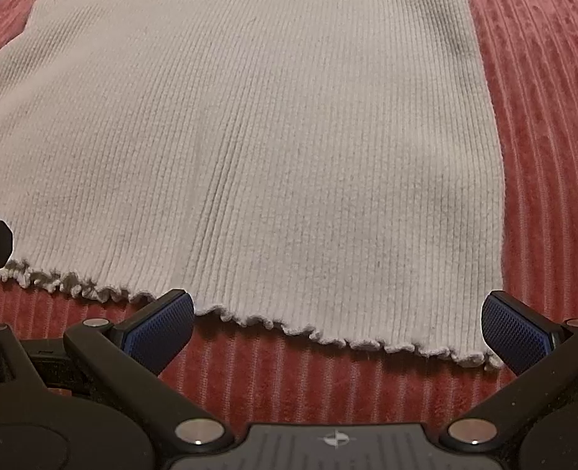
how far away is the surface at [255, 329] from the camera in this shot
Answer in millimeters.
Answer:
around 229 mm
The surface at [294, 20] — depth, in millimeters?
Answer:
around 300 mm
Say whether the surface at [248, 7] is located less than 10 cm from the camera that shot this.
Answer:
no
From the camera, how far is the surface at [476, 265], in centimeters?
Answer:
around 21.8 cm
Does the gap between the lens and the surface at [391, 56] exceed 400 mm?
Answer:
no
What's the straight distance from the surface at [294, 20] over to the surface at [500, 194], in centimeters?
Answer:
around 18.5 cm
